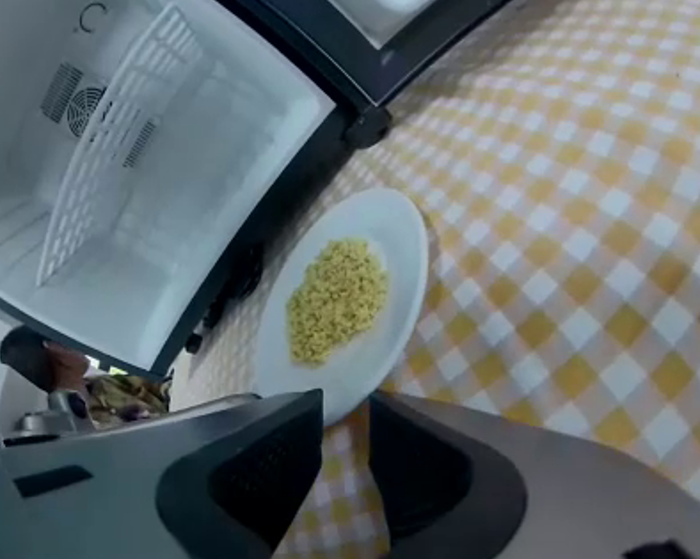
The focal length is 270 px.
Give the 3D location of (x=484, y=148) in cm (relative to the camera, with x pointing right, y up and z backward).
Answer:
(7.3, 7.0, -12.6)

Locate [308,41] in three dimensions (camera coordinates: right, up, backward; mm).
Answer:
(-28, 159, -140)

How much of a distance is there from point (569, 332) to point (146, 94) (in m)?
0.507

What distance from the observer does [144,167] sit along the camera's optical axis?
0.334 meters

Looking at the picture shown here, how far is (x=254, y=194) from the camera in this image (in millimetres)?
236

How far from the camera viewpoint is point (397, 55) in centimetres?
15.0

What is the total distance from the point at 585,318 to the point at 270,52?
26.3cm

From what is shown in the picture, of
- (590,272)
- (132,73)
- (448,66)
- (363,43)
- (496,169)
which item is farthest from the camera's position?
(132,73)

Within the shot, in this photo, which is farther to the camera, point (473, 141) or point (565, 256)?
point (473, 141)

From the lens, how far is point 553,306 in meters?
0.078

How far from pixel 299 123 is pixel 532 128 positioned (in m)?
0.202

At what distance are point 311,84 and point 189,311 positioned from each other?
0.851 feet

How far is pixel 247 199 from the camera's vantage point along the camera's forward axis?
9.56 inches

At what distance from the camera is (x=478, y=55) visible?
0.160 metres

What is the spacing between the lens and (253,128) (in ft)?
1.190

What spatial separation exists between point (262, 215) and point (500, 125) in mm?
207

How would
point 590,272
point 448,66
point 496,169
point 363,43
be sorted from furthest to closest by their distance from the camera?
point 448,66 > point 363,43 > point 496,169 > point 590,272

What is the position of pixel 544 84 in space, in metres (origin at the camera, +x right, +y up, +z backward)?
(0.111, 0.109, -0.110)

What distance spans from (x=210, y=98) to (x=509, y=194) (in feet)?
1.368

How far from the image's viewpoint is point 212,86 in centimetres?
30.9

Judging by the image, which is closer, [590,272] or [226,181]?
[590,272]

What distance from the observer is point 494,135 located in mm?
124

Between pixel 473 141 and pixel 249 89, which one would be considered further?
pixel 249 89
